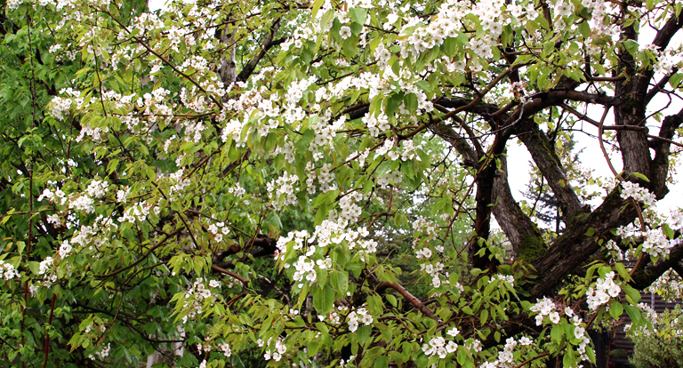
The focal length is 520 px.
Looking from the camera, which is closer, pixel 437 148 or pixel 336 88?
pixel 336 88

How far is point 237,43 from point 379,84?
2.81 m

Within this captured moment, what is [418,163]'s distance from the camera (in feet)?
6.44

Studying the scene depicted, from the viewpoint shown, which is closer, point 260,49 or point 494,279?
point 494,279

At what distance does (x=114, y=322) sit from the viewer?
3.43 meters

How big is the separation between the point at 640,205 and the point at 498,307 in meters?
1.01

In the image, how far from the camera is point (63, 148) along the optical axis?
167 inches

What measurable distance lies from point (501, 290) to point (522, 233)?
1.51 m

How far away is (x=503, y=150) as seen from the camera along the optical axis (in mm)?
3544

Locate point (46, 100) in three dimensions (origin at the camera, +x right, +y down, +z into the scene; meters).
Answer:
(-2.44, -0.69, 4.41)

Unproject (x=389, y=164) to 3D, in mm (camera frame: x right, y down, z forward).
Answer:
(174, -69, 1879)

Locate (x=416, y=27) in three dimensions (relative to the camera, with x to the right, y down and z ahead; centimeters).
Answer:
(25, -51, 171)

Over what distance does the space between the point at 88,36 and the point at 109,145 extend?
807 millimetres

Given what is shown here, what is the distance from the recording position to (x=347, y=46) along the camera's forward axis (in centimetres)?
188

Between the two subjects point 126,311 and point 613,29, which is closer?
point 613,29

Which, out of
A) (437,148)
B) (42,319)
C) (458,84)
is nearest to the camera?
(458,84)

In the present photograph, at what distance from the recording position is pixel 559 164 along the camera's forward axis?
4.19 m

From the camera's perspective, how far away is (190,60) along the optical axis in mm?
3479

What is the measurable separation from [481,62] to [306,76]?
781 millimetres

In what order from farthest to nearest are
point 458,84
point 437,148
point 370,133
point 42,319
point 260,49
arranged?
point 437,148
point 260,49
point 42,319
point 458,84
point 370,133

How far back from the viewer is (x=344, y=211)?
233cm

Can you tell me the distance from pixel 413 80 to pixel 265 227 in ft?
15.6

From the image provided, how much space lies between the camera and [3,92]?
148 inches
